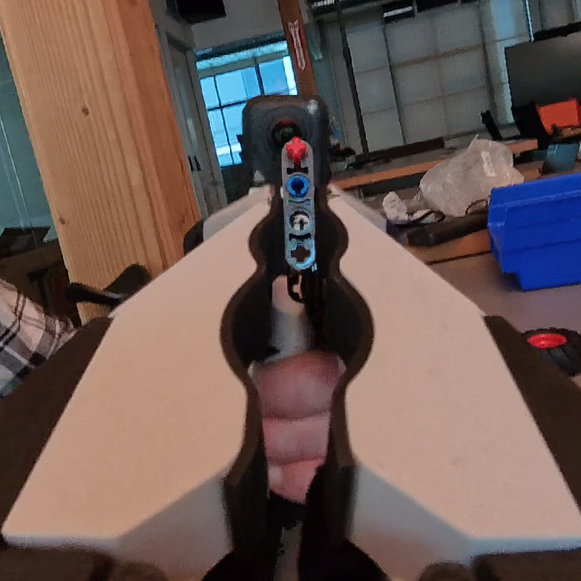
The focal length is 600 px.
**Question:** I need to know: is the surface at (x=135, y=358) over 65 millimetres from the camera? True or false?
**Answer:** True

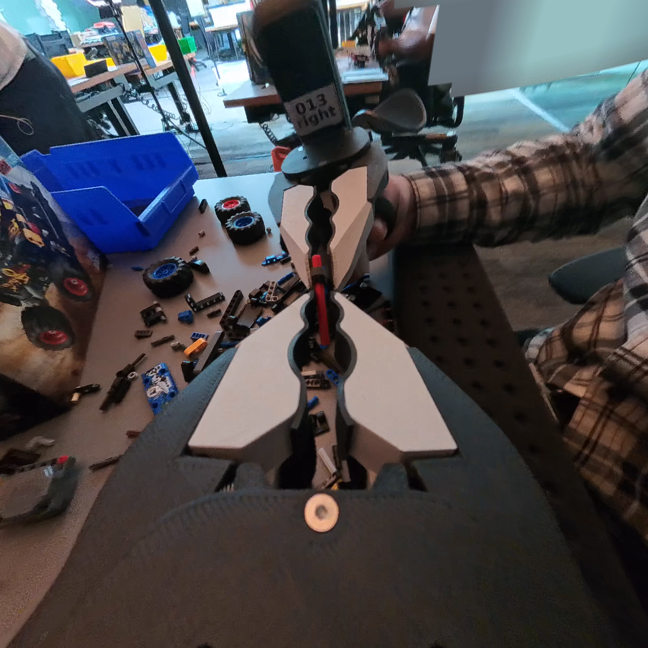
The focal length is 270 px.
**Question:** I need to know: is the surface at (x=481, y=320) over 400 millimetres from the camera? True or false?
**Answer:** False

